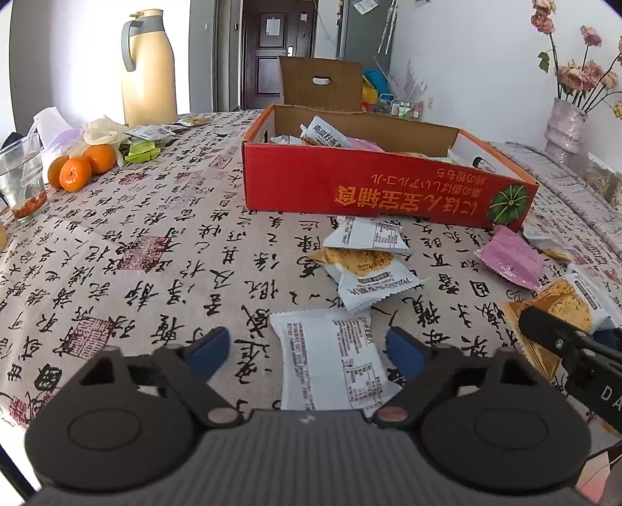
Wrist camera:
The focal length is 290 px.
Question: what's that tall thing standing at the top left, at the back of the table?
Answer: it's a yellow thermos jug with a dark handle.

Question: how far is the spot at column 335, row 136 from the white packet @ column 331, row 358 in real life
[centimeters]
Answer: 22.0 cm

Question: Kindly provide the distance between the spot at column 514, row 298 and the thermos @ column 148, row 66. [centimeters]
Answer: 75.9 cm

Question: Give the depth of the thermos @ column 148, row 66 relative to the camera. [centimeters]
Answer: 47.1 cm

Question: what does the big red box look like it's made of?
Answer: printed cardboard

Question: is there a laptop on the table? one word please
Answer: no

